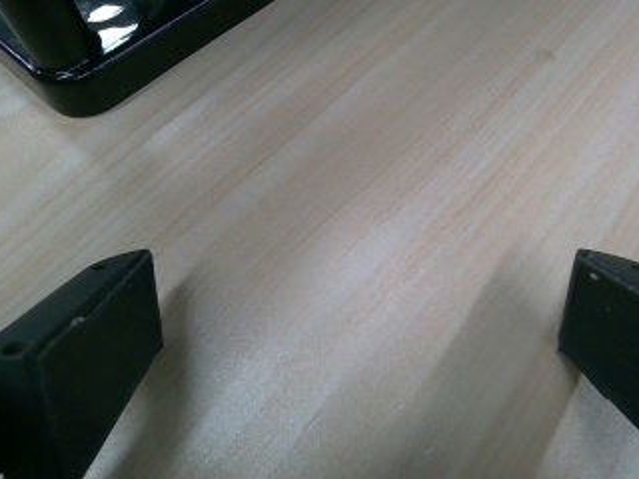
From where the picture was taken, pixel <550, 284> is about 10.5 cm away.
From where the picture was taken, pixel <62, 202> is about 11.5 cm away.
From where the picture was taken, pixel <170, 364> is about 9.6 cm away.
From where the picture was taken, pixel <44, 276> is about 10.5 cm away.
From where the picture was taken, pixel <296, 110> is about 13.0 cm away.
